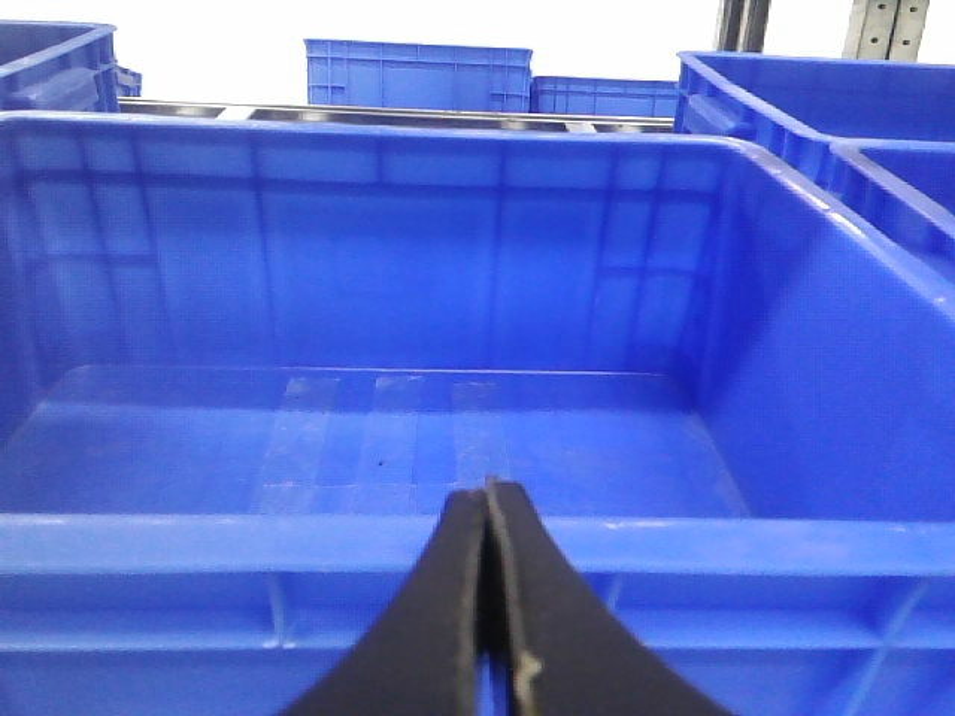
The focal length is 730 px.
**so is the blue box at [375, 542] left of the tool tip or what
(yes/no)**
yes

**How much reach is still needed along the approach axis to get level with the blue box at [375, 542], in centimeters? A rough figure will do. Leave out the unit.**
2

